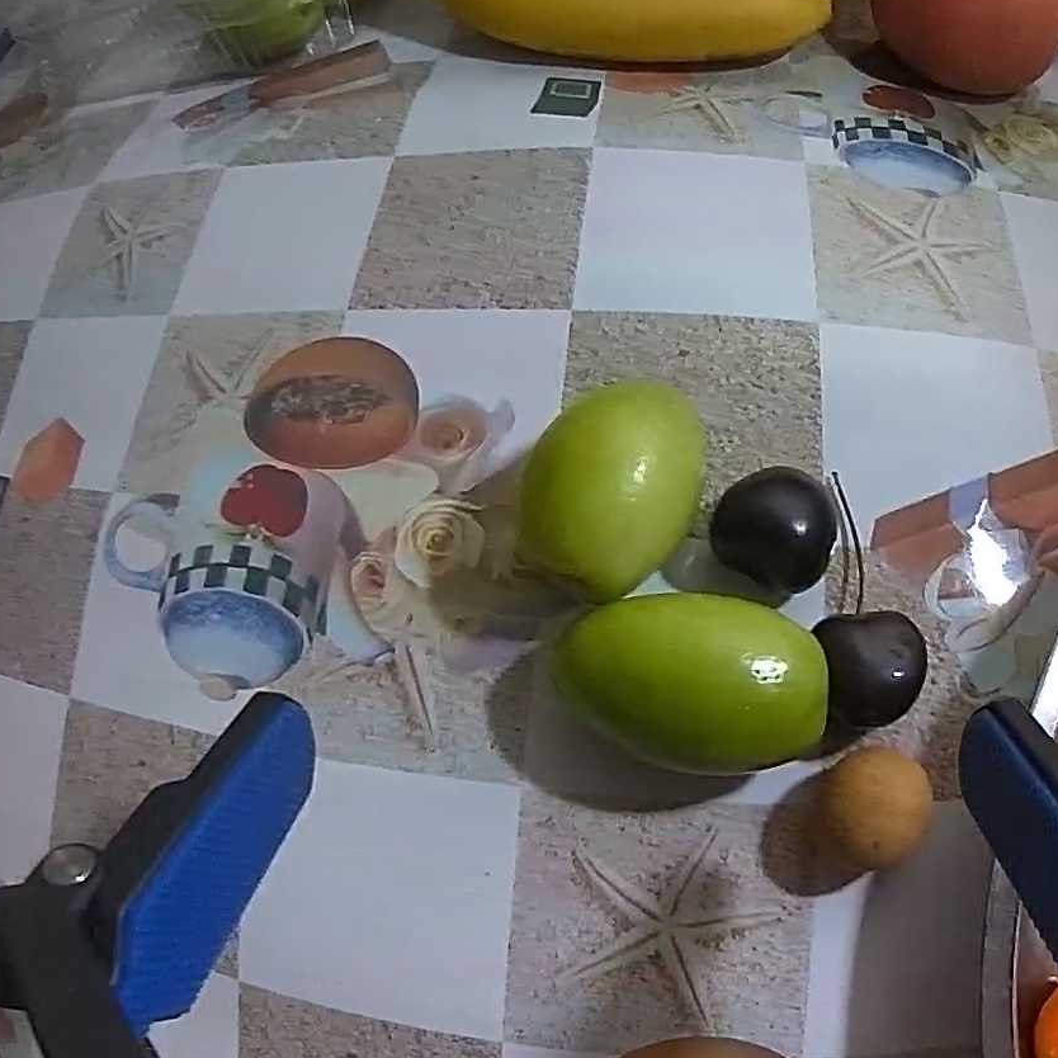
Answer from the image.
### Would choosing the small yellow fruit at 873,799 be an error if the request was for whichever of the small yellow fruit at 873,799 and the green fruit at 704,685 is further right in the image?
No

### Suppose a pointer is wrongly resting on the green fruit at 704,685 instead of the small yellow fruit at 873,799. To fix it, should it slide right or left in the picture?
Right

